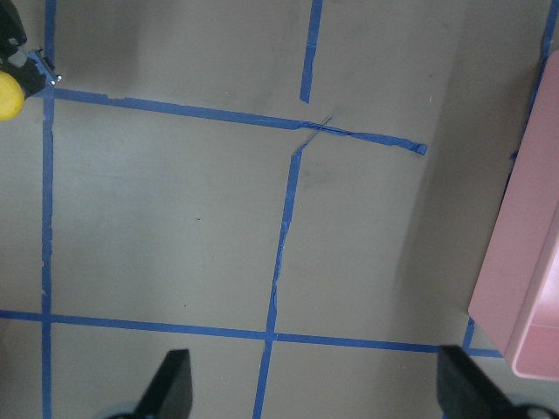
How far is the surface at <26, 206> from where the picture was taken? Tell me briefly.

Close to 404 mm.

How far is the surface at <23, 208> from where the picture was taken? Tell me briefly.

Close to 404 mm.

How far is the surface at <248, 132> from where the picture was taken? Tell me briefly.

Close to 404 mm.

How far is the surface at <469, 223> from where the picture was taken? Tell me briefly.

Close to 445 mm.

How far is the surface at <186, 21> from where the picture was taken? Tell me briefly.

Close to 377 mm.

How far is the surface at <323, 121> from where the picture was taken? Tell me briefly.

Close to 408 mm.

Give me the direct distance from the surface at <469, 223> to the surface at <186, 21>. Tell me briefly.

Looks like 358 mm.

